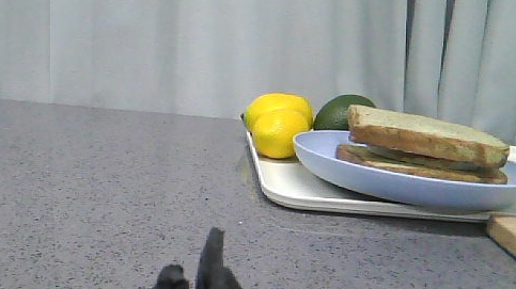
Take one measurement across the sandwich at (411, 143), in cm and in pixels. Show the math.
Actual size ~ 13.6 cm
Edges: (349, 133), (506, 160)
Apparent size = sqrt((506 - 349)**2 + (160 - 133)**2) = 159 px
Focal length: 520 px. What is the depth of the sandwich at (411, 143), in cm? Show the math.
Depth = focal length * actual size / apparent size = 520 * 13.6 / 159 = 44.5 cm
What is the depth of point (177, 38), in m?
0.75
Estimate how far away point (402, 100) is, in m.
0.77
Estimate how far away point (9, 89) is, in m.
0.77
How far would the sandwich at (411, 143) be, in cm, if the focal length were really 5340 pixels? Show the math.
Depth = focal length * actual size / apparent size = 5340 * 13.6 / 159 = 456.8 cm
